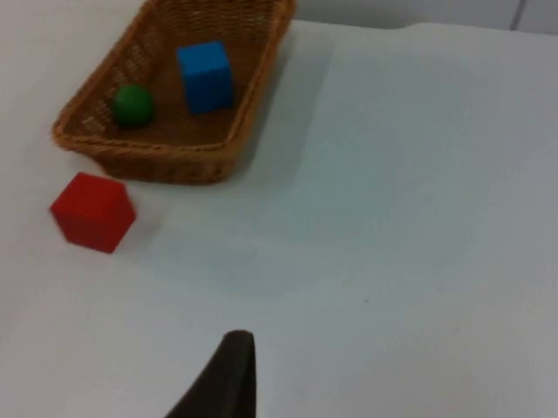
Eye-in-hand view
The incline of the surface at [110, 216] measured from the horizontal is 90 deg.
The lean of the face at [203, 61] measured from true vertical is 89 deg.
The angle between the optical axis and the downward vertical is 41 deg.
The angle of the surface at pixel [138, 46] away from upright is 15 deg.
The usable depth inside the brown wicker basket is 5.2 cm.
